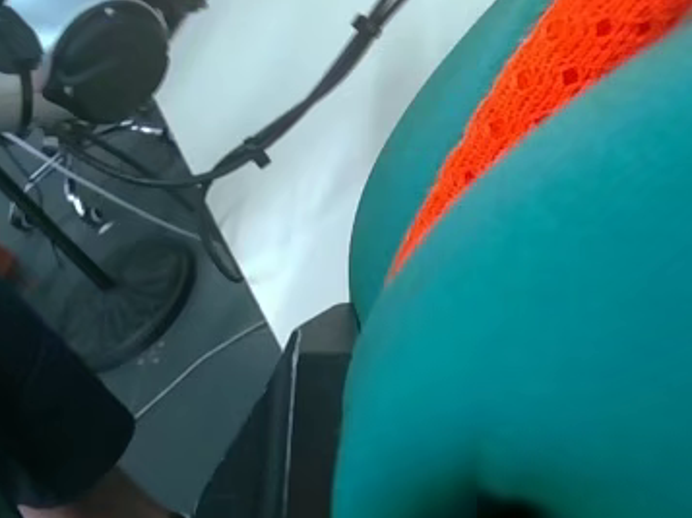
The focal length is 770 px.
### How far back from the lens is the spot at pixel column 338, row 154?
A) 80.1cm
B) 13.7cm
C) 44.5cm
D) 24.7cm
C) 44.5cm

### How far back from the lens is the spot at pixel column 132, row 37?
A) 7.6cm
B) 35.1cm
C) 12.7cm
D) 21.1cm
B) 35.1cm

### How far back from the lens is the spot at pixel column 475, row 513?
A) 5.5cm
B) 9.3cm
A) 5.5cm

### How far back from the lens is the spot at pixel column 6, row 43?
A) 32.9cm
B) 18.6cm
A) 32.9cm

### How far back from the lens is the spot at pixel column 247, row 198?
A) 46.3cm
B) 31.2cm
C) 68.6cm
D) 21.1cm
A) 46.3cm

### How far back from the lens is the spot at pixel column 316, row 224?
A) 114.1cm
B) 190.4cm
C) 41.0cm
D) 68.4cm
C) 41.0cm

